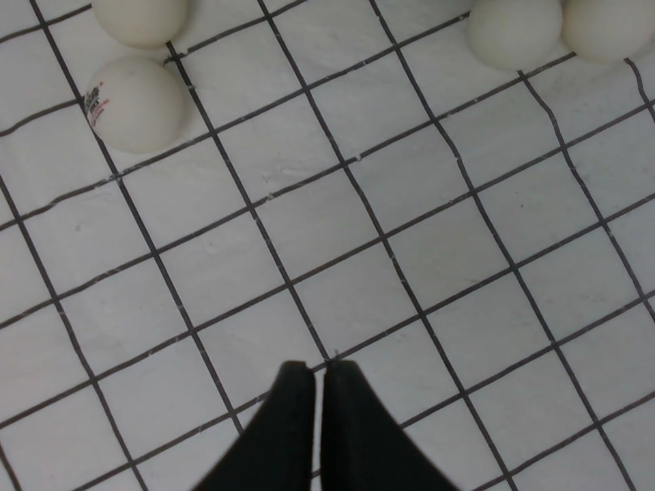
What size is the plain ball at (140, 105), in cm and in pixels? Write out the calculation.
Actual size ≈ 3.9 cm
Edges: (88, 89), (183, 119)
Size in the image = √((183 − 88)² + (119 − 89)²) = 100 px
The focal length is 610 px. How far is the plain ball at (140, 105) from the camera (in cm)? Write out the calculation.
Depth = focal length × actual size ÷ size in the image = 610 × 3.9 ÷ 100 = 23.8 cm
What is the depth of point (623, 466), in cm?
27.1
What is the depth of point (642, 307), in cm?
28.0
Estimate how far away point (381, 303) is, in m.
0.274
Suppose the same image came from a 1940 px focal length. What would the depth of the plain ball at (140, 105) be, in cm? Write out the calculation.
Depth = focal length × actual size ÷ size in the image = 1940 × 3.9 ÷ 100 = 75.7 cm
